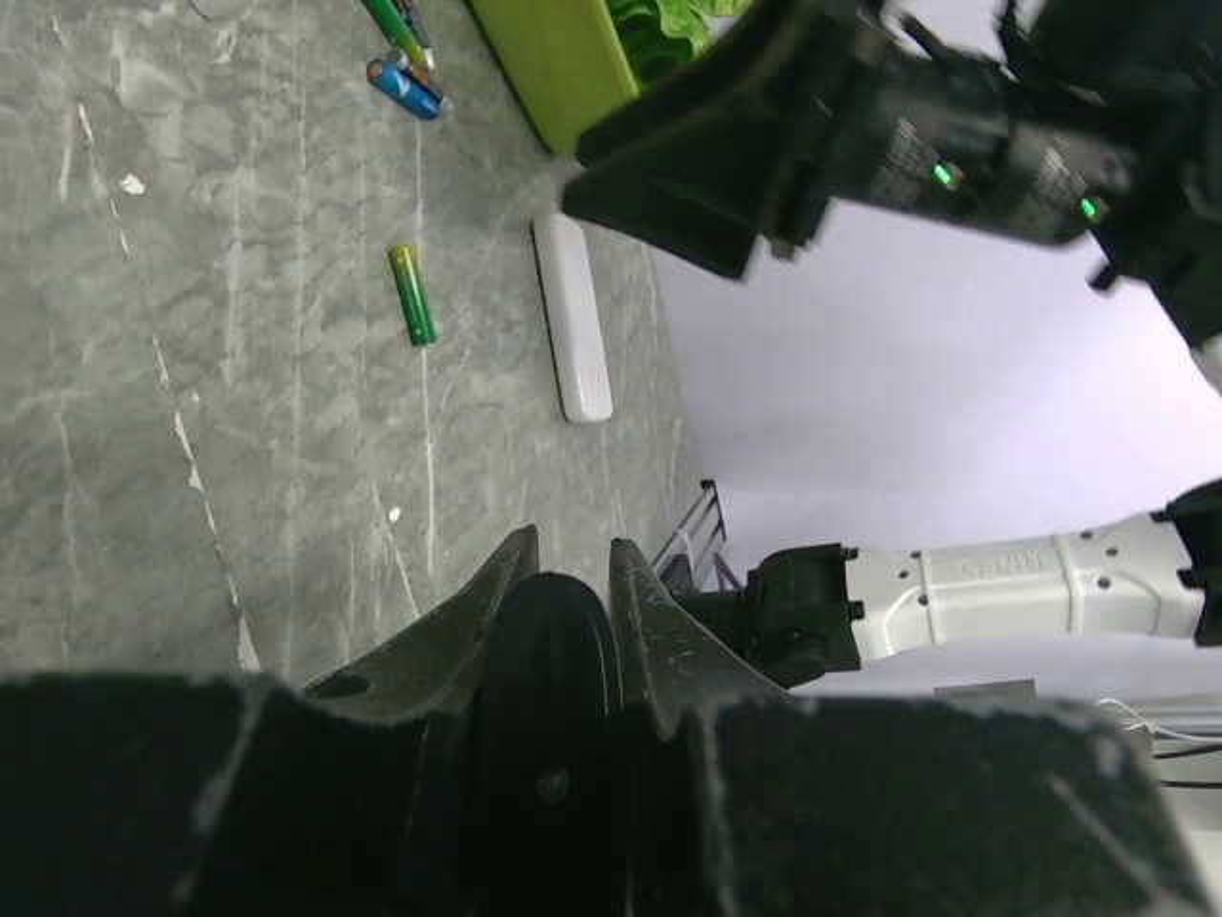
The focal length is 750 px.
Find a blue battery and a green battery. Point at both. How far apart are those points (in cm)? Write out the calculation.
Blue battery: pixel (396, 85), depth: about 33.1 cm
Green battery: pixel (405, 262), depth: about 32.1 cm
Difference in the image plane: about 8.3 cm
Depth difference = 33.1 - 32.1 = 1.0 cm
Distance = sqrt(difference in the image plane^2 + depth difference^2) = sqrt(8.3^2 + 1.0^2) = 8.4 cm
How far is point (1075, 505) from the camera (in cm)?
73.1
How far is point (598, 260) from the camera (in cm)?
58.6
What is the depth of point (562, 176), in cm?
53.8
